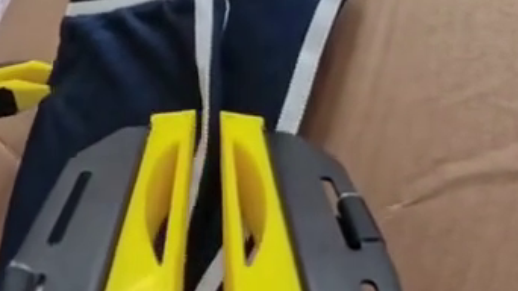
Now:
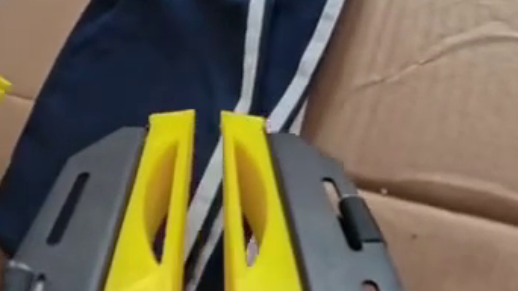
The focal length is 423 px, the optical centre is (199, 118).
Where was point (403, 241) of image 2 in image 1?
out of view
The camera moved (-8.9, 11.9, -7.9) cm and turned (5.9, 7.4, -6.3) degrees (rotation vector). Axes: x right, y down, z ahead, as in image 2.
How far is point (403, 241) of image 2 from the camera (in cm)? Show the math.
Match in image 1: out of view, so can't triangulate
Estimated depth ≈ 24.4 cm
